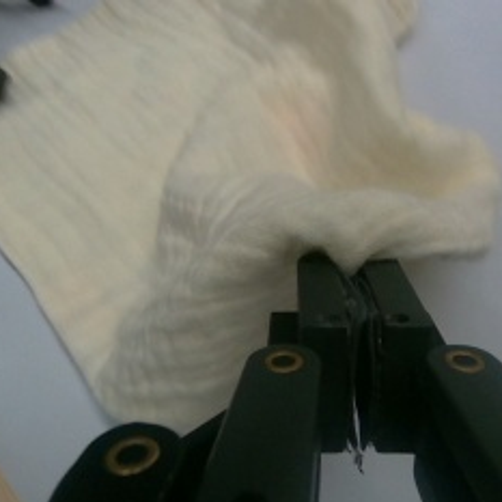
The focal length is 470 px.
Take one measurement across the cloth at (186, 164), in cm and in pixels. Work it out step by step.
Physical size ≈ 22.4 cm
Opposite edges: (18, 268), (411, 27)
Apparent size = √((411 − 18)² + (268 − 27)²) = 461 px
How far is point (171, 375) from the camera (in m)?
0.16
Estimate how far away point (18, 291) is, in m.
0.19
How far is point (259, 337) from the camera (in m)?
0.16
